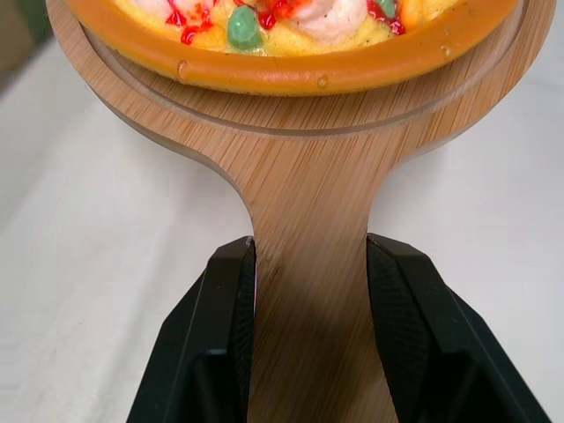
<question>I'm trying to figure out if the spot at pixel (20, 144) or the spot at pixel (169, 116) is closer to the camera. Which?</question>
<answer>The spot at pixel (169, 116)</answer>
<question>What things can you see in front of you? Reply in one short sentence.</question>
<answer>I can see a wooden paddle-shaped board, an orange-rimmed item with colourful toppings that looks like a pizza, a pale surface and my two black gripper fingers.</answer>
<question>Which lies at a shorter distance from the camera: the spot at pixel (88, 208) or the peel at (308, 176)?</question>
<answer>The peel at (308, 176)</answer>
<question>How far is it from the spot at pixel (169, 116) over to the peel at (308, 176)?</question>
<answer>Approximately 4.8 centimeters</answer>
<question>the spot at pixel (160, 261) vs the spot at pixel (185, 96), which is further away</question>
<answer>The spot at pixel (160, 261)</answer>
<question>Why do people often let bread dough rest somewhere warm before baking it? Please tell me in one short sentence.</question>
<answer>Warmth helps the yeast make gas, so the dough rises and the bread turns out lighter.</answer>
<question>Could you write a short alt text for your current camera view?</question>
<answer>A robot's black gripper fingers on either side of the handle of a wooden board holding a colourful toy-like pizza.</answer>
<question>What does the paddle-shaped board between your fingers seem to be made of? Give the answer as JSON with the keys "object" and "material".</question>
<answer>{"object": "paddle-shaped board", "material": "wood, possibly bamboo"}</answer>
